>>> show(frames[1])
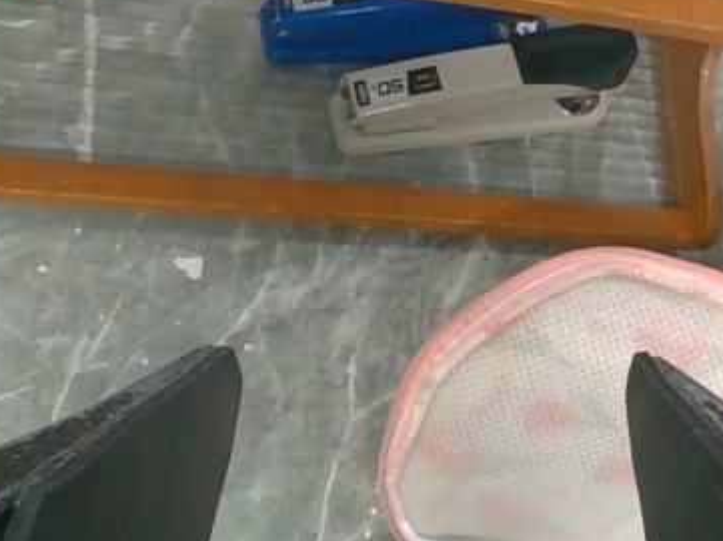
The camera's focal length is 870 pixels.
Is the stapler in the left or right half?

right

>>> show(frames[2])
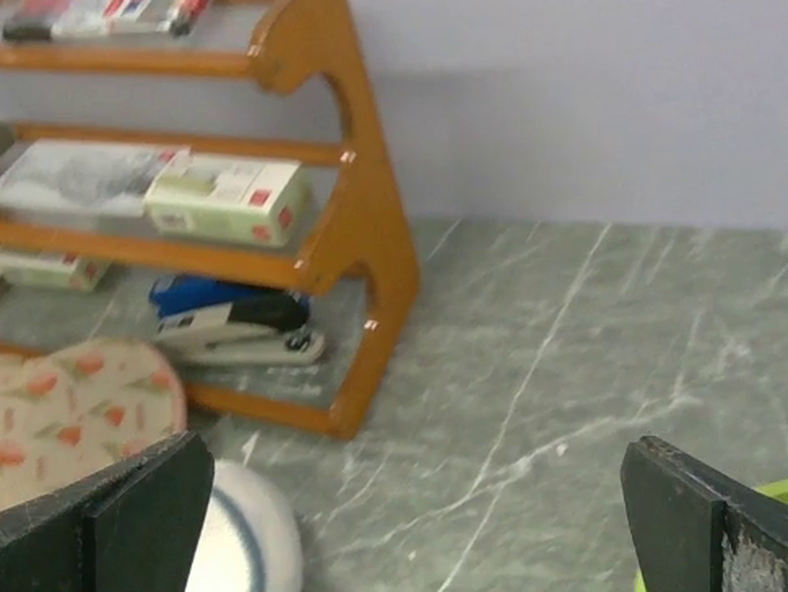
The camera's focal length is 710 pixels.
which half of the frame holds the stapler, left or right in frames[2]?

left

